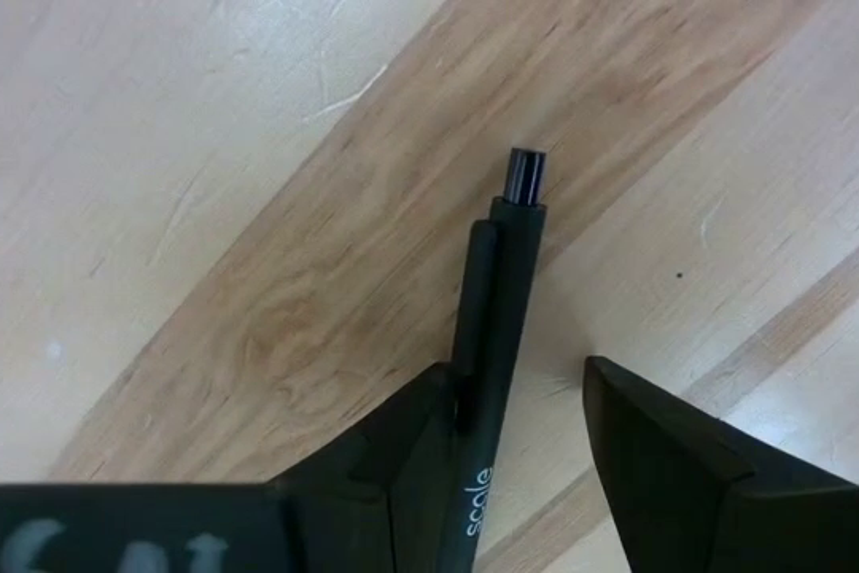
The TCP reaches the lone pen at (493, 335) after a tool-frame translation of 0.5 centimeters to the left, 1.6 centimeters up and 1.1 centimeters back.
